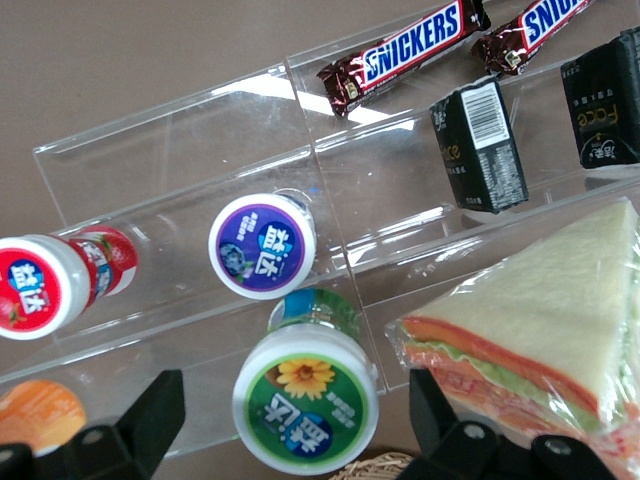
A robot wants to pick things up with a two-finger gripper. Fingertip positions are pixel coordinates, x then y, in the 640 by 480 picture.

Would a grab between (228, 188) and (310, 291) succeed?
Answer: Yes

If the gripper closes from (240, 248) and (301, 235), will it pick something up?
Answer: No

